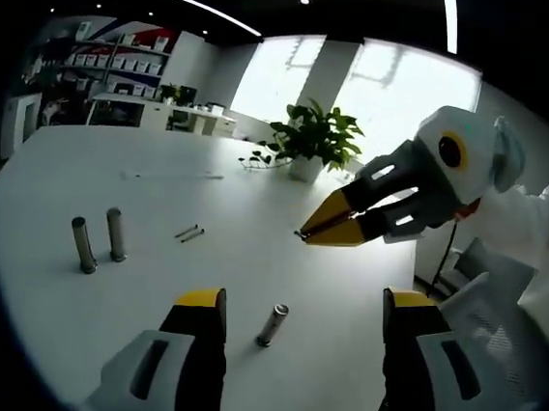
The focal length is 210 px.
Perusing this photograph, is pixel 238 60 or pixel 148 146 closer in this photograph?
pixel 148 146

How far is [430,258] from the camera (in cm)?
173.2

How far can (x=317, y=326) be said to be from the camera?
0.22m

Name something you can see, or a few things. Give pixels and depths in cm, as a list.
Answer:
- potted plant (313,140): 79.2 cm

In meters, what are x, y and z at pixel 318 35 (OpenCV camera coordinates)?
(0.605, -2.762, 2.396)

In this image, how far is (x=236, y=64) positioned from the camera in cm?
378.6

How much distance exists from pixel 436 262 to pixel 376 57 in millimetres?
2692

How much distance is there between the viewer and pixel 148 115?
2111mm

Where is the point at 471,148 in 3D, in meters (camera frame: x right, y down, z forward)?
(0.124, -0.037, 0.081)

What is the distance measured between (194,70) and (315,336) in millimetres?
5691

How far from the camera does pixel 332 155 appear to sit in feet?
2.52

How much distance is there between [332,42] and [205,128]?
2.45 metres

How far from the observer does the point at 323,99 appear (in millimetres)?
2471

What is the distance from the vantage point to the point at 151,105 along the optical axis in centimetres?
208.0

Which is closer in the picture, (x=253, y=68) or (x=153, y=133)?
(x=153, y=133)

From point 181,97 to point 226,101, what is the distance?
130.9cm

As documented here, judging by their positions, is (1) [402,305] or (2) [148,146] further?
(2) [148,146]

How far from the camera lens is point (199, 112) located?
9.570 ft
